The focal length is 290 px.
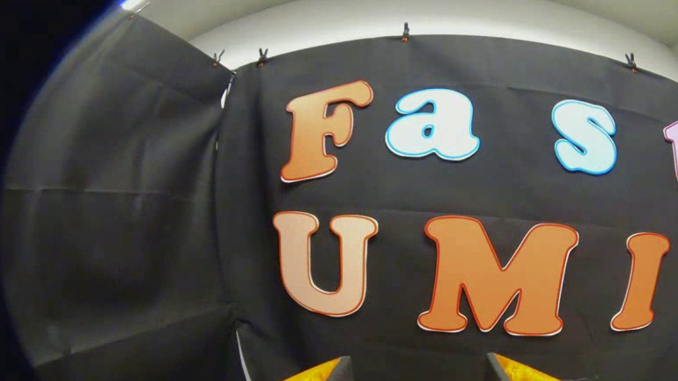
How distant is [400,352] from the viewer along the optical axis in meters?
0.588

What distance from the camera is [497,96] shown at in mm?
617

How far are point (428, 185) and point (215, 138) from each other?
762mm

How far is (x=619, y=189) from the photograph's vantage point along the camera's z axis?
43.4 centimetres

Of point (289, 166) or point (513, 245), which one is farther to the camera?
point (289, 166)

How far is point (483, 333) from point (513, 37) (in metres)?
0.989

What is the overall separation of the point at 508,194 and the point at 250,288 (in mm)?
817

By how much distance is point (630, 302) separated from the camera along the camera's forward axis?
0.352 meters

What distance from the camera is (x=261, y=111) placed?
0.925 metres

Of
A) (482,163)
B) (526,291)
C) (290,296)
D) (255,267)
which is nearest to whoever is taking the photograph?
(526,291)

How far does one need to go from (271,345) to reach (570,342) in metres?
0.923

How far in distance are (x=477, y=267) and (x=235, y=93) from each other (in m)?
1.065

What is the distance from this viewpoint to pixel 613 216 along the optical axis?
1.412 ft

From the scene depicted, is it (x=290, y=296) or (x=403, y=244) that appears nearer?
(x=403, y=244)

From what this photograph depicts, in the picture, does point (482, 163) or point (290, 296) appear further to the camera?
point (290, 296)

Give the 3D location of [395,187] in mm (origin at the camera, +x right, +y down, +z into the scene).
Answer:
(135, -8, 668)

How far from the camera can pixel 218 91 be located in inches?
37.91

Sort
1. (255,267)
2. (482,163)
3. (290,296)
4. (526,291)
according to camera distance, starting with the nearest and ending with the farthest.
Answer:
(526,291) < (482,163) < (290,296) < (255,267)

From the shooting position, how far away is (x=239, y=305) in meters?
0.839

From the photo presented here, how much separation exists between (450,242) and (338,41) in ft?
2.755

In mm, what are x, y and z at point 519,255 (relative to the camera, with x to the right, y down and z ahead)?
(395, 154, 509)

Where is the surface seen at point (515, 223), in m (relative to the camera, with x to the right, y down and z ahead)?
(0.388, 0.073, 0.530)

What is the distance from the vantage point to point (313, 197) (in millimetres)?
765
